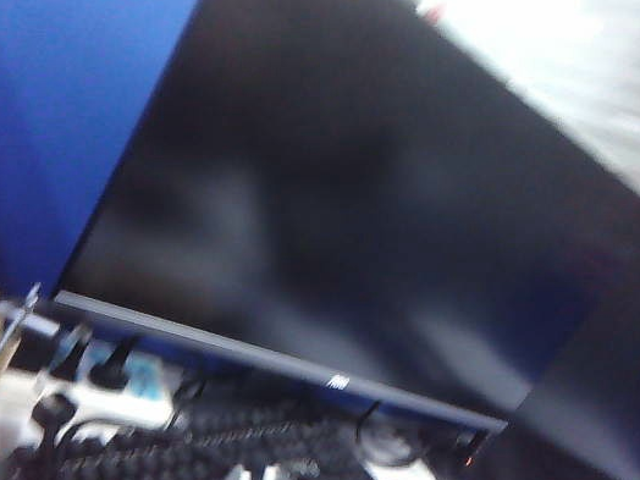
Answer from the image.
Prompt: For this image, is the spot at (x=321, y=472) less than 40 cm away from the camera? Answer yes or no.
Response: No

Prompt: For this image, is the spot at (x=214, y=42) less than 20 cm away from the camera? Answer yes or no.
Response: No

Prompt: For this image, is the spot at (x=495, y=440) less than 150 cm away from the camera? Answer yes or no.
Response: Yes

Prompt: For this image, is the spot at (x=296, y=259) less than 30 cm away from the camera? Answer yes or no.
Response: No

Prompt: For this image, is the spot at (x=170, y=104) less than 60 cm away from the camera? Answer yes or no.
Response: Yes

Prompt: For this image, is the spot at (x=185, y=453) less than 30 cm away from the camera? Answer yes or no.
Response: No

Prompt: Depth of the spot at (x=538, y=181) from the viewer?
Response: 58.7 cm

